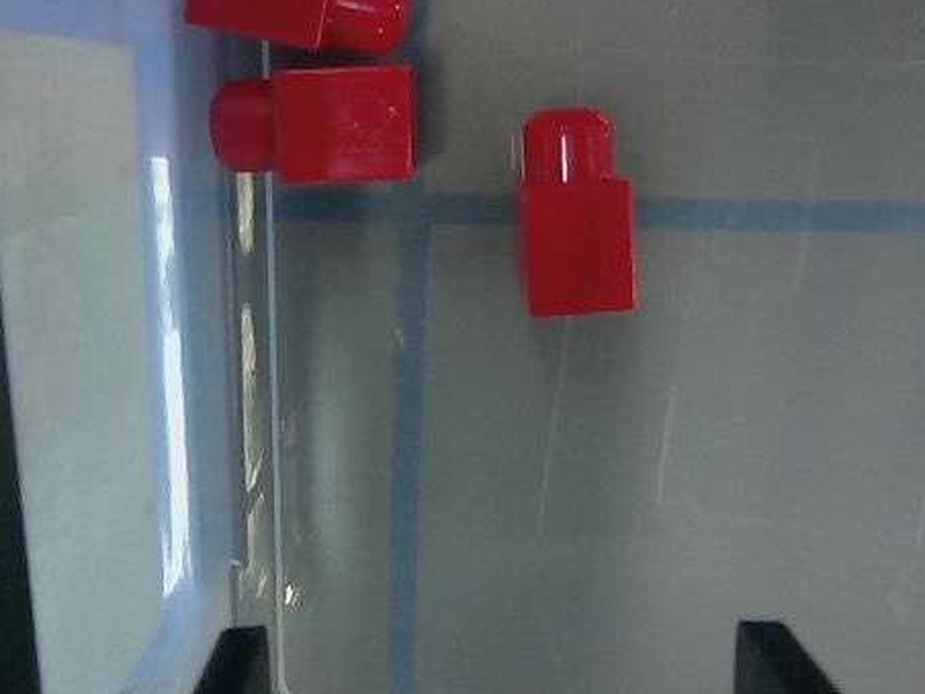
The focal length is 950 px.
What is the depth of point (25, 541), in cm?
14.8
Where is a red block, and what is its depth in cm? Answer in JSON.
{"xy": [576, 209], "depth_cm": 26.3}
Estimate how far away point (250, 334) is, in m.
0.310
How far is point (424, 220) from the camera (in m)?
0.302
